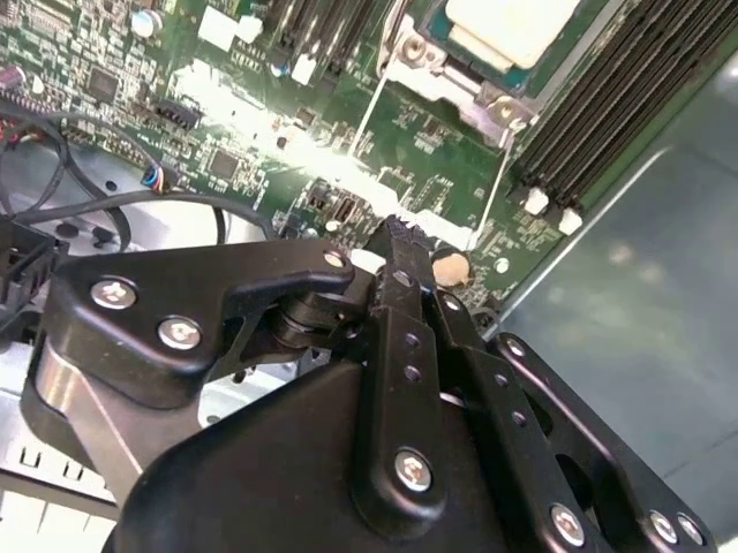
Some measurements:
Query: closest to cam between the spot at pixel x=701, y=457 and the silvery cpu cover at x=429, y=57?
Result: The spot at pixel x=701, y=457, by the look of it.
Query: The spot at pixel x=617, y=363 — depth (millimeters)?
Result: It's 172 millimeters away.
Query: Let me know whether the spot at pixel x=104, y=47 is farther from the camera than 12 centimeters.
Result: yes
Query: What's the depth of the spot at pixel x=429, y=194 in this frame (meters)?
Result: Its depth is about 0.220 meters.
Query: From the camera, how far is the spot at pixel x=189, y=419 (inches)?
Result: Its depth is about 2.7 inches.
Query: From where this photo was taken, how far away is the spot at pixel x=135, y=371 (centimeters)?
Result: The depth is 6.5 centimeters.
